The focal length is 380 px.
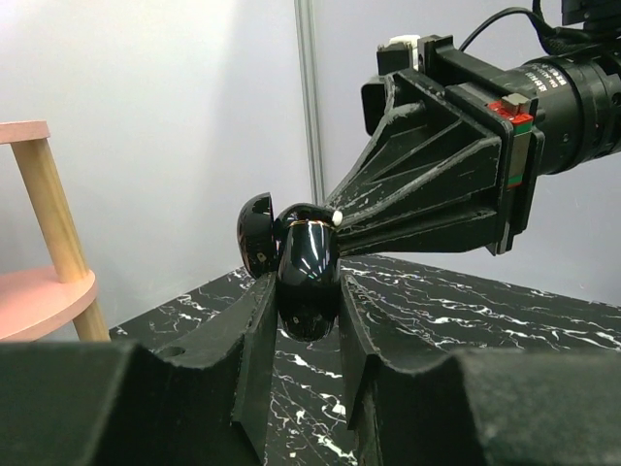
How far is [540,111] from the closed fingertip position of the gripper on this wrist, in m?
0.129

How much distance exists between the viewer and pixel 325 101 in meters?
0.926

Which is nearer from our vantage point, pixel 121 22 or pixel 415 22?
pixel 121 22

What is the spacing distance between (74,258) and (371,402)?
0.429 metres

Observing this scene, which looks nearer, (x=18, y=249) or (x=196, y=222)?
(x=18, y=249)

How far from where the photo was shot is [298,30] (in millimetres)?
891

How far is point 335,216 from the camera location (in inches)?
5.61

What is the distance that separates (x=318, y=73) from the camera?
35.92 inches

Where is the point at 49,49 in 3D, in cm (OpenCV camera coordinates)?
(-38.2, -27.2, 54.6)

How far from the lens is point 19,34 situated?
0.519 metres

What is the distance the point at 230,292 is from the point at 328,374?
1.063ft

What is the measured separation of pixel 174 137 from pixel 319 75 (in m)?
0.399

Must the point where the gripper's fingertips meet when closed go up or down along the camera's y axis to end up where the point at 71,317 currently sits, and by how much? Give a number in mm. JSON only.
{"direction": "down", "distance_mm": 58}

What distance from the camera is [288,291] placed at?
0.420 feet

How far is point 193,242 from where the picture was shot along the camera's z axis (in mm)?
783

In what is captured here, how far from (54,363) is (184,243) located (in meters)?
0.772

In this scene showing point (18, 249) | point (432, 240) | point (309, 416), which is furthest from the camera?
point (18, 249)

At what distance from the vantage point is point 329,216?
0.139m

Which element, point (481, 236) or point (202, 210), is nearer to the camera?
point (481, 236)

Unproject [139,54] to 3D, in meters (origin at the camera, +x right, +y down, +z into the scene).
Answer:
(-0.295, -0.310, 0.640)

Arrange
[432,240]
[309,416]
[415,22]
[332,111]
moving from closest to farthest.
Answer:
[432,240] → [309,416] → [415,22] → [332,111]

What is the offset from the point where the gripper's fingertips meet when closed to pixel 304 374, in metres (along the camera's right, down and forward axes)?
(-0.009, 0.171, 0.372)

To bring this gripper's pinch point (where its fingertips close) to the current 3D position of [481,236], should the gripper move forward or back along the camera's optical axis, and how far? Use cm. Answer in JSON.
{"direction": "forward", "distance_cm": 1.9}

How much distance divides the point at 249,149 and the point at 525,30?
0.561 m

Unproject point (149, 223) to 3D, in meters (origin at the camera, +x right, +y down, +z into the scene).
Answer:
(-0.304, -0.024, 0.706)

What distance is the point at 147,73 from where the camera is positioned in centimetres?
65.6

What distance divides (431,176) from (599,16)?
124 mm
